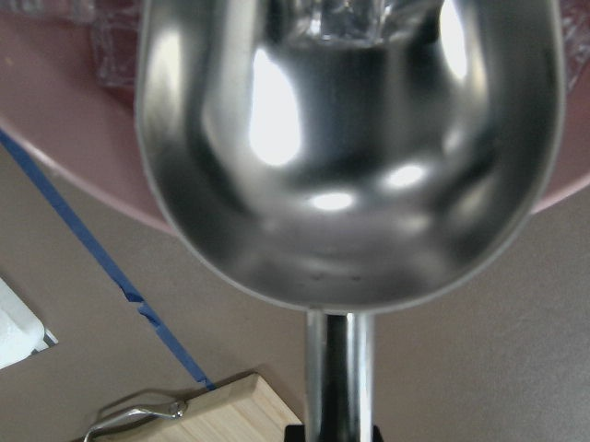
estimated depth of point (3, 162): 23.6 centimeters
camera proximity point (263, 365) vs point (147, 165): Point (147, 165)
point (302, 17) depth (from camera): 13.2 centimeters
